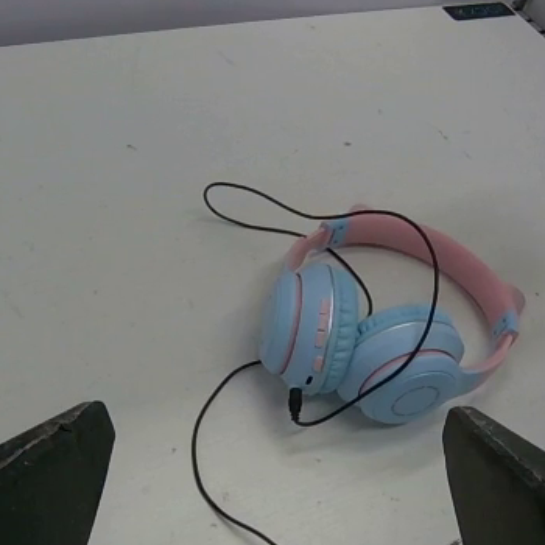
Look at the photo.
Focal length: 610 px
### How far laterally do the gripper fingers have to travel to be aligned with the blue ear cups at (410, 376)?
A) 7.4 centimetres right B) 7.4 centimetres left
A)

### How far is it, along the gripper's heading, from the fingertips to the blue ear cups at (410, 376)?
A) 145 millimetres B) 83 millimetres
A)

